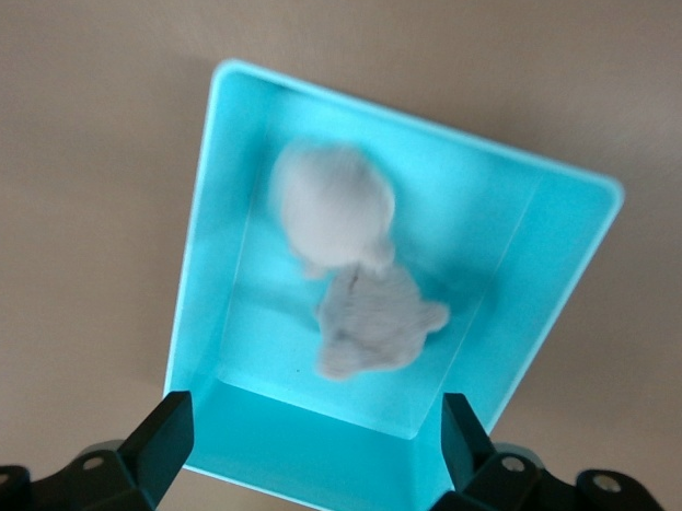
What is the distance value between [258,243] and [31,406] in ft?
1.155

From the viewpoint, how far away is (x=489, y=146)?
22.6 cm

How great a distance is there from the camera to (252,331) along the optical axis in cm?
41.1

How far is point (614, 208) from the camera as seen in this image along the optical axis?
23.7cm

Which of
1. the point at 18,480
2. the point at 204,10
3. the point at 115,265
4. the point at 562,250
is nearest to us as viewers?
the point at 18,480

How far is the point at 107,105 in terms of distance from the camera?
0.345 metres

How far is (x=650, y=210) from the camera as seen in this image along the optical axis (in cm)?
33.0

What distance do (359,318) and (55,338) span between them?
33.4 centimetres

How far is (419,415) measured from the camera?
427 millimetres

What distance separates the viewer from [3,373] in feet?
1.532

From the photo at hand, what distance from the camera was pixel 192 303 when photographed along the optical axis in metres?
0.309

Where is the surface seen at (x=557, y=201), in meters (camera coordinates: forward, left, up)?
(0.297, -0.153, 0.038)

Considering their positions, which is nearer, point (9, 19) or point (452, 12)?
point (452, 12)

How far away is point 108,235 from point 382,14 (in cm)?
30.0

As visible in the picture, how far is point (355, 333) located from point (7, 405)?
0.438 metres

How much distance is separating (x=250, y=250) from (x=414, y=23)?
0.730ft

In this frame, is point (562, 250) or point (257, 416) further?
point (257, 416)

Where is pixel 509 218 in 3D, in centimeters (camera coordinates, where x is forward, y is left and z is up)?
(34.4, -13.7, 3.0)

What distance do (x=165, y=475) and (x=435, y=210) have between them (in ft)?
0.903

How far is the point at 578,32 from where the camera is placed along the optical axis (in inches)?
11.46

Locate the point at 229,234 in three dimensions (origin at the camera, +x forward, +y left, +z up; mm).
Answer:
(339, 89, 16)

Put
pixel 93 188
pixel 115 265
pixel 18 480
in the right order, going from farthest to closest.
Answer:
1. pixel 115 265
2. pixel 93 188
3. pixel 18 480

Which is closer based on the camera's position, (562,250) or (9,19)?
(562,250)
